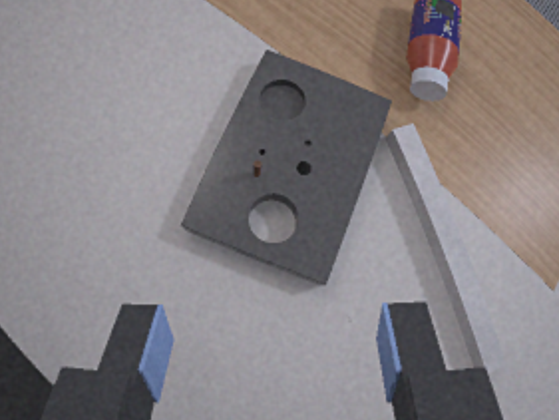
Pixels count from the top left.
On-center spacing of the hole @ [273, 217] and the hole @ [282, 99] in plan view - 89 millimetres
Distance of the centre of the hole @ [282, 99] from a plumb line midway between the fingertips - 153 millimetres
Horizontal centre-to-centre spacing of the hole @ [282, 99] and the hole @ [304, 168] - 55 millimetres
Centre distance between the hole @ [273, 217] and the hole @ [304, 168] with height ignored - 41 millimetres
